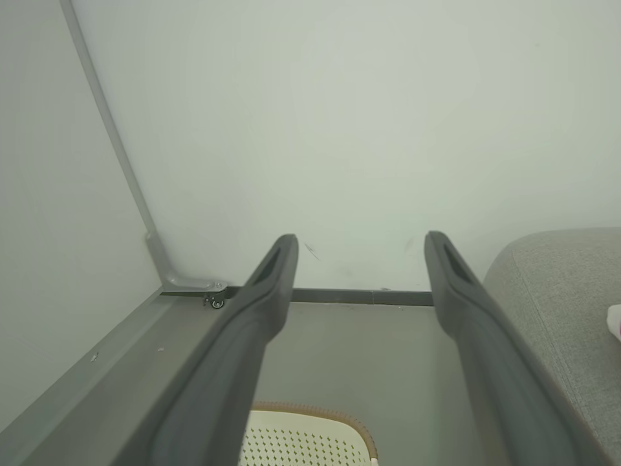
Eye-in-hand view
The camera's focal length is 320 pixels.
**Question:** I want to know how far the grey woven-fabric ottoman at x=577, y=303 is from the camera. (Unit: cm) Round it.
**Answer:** 33

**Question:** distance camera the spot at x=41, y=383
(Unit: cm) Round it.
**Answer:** 75

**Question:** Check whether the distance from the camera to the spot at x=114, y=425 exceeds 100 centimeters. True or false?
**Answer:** False.

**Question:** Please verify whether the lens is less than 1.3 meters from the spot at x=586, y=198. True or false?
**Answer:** True.

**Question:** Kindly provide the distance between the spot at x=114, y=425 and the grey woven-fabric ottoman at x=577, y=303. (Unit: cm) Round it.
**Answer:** 95

